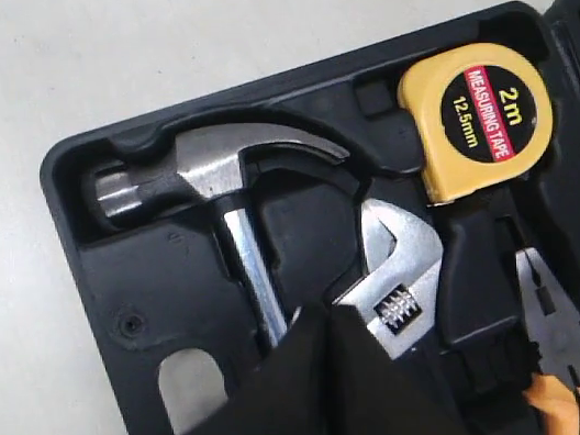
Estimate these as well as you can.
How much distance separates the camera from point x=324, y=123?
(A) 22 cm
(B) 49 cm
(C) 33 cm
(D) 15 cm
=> (A) 22 cm
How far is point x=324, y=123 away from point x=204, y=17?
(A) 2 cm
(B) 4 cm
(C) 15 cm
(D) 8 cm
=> (D) 8 cm
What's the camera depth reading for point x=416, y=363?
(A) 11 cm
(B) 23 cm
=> (B) 23 cm
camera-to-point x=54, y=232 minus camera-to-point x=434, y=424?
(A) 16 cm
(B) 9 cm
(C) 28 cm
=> (A) 16 cm
